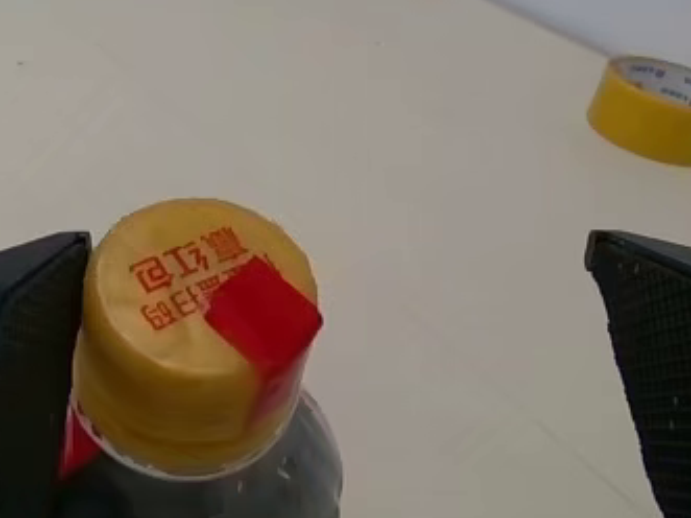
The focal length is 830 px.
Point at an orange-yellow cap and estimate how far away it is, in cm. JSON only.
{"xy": [168, 387], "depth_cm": 9.1}
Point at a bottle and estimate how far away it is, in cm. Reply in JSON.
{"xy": [195, 512], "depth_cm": 11.4}
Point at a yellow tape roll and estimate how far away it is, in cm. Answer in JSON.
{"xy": [664, 111], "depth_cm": 49.5}
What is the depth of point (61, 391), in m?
0.089
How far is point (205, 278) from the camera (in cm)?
9.9
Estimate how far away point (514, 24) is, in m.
0.686
